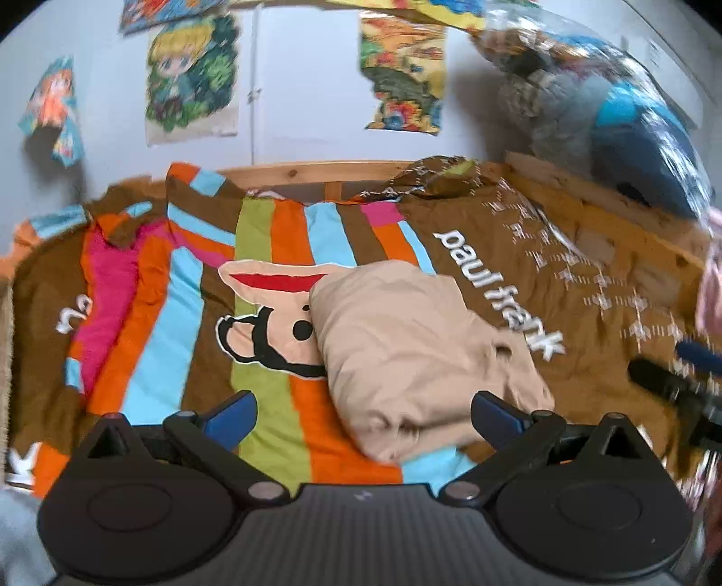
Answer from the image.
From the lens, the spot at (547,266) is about 612 millimetres away.
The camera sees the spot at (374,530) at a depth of 49 millimetres.
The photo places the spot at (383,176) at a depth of 846 millimetres.
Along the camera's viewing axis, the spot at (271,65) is 674 millimetres out.
